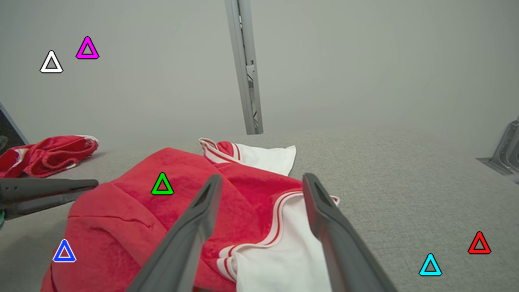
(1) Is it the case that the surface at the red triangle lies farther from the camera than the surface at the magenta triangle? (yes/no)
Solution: No.
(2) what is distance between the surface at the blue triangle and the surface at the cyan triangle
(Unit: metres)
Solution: 0.335
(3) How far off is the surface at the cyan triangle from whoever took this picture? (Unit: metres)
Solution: 0.175
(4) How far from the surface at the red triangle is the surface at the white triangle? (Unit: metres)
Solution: 1.156
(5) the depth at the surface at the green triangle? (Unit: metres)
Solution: 0.213
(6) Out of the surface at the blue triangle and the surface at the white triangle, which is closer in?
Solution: surface at the blue triangle
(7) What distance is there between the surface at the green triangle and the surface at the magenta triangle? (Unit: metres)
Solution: 0.763
